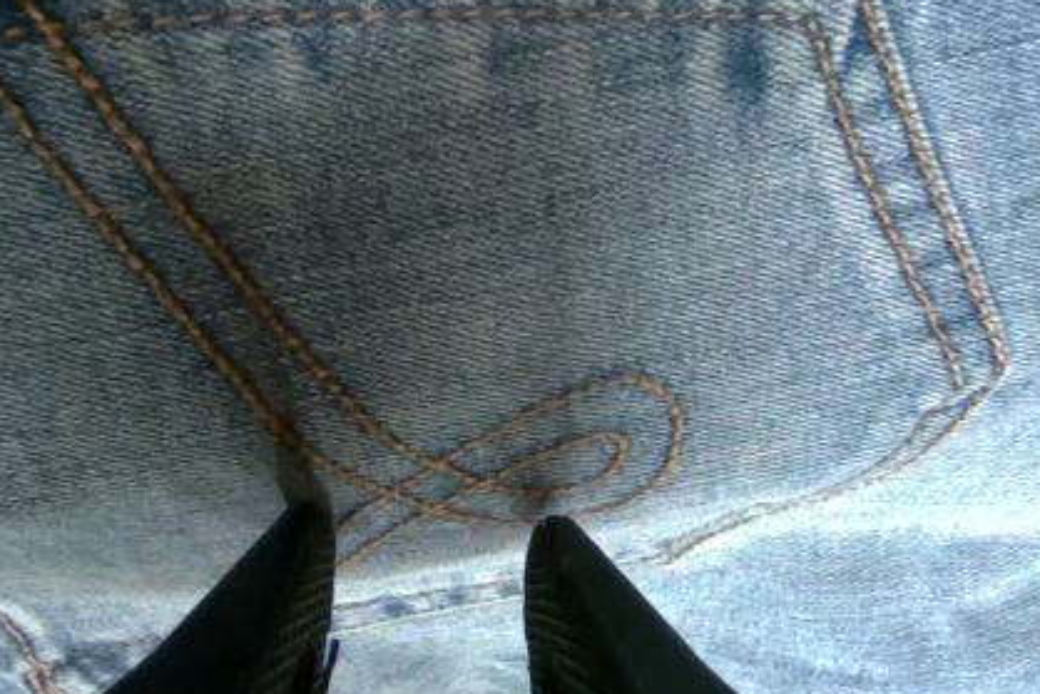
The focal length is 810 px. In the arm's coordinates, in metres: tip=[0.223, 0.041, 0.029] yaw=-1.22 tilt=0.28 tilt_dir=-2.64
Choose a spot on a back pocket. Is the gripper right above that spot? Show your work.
Back pocket: at (384, 235)
Where the gripper would land: (425, 492)
Offset right in the picture: about -0.004 m
Offset up in the picture: about 0.038 m
Picture right, in the arm's axes = (cos(yaw), sin(yaw)) = (cos(-1.22), sin(-1.22)) = (0.344, -0.939)
Picture up, in the arm's axes = (-sin(yaw), cos(yaw)) = (0.939, 0.344)
Move = offset right * picture right + offset up * picture up = -0.004 * (0.344, -0.939) + 0.038 * (0.939, 0.344) = (0.034, 0.017) m
Target = tip + move = (0.223, 0.041) + (0.034, 0.017) = (0.257, 0.058) m
Length of the move = sqrt(0.034^2 + 0.017^2) = 0.038 m
Lined up (within 0.02 m)? 0.038 >= 0.02, so no
